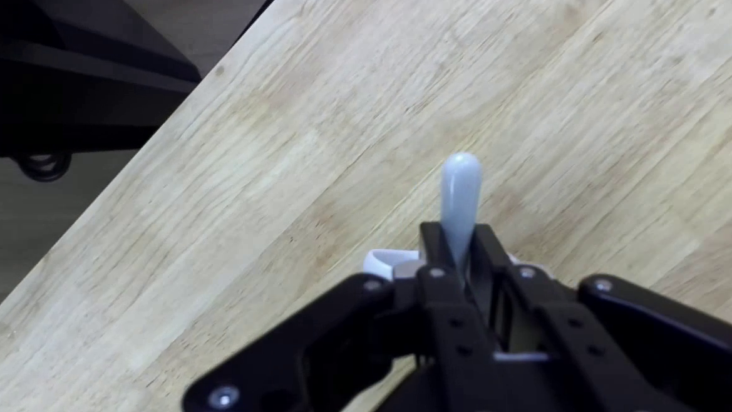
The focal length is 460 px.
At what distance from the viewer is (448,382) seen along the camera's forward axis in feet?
0.258

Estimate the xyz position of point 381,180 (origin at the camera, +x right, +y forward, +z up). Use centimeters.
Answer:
(1.3, 39.2, 2.2)

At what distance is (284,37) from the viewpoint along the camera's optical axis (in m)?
0.380

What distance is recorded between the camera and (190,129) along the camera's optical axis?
0.398 m

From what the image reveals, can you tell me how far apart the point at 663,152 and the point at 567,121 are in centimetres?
8.3

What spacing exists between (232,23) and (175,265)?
82.1cm

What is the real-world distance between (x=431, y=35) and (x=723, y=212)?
282 millimetres

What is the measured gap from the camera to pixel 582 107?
370 millimetres

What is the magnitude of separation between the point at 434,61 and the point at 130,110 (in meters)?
0.578

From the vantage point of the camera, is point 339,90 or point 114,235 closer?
point 339,90

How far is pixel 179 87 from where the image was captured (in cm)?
86.4

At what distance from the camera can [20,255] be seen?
1196mm

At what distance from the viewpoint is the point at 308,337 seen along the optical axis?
0.327 feet

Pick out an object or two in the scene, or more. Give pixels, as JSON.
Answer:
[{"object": "mug", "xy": [379, 262]}]

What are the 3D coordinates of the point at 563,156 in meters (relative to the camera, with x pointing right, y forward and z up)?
(0.164, 0.377, 0.041)

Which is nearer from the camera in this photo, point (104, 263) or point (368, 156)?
point (368, 156)

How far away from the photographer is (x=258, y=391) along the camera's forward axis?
0.086 m
